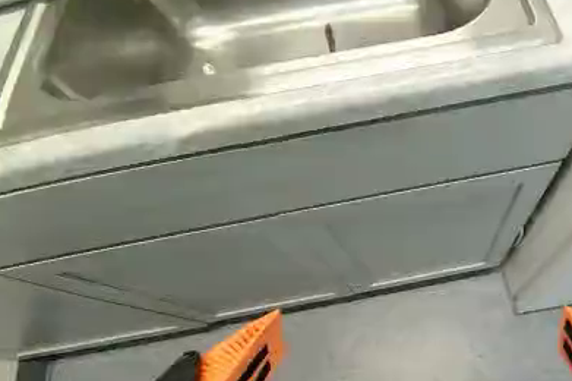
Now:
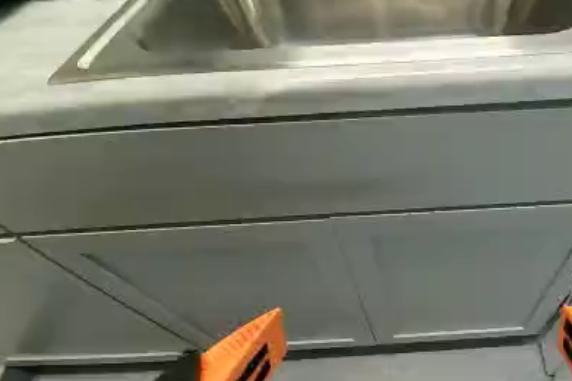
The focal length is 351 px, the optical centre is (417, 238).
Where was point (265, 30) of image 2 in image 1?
[172, 8]
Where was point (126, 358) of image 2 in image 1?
[130, 337]
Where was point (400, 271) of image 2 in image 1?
[358, 241]
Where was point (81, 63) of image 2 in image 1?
out of view
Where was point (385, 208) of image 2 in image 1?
[327, 202]
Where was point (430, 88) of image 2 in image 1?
[336, 111]
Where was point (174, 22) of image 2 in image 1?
[76, 47]
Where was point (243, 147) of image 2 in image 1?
[175, 179]
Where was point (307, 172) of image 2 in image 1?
[243, 187]
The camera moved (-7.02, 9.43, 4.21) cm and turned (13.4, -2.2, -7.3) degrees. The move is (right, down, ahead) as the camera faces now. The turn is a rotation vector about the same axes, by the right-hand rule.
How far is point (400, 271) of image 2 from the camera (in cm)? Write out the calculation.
Same point in image 1: (358, 241)
Lens distortion: small
With the camera's turn undone = (358, 241) rotated by (-13.4, 2.2, 7.3) degrees = (365, 317)
Parallax in y = 317 - 271 = 46 px
Pixels from centre = 317 - 238 = 79 px
Depth = (focal length · move down - pixels from centre · move ahead) / parallax = (351 · 9.43 - 79 · 4.21) / 46 = (3309.93 - 332.59) / 46 = 2977.34 / 46 = 64.7 cm
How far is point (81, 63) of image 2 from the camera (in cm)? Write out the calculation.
Same point in image 1: out of view, so can't triangulate
Estimated depth ≈ 36.3 cm
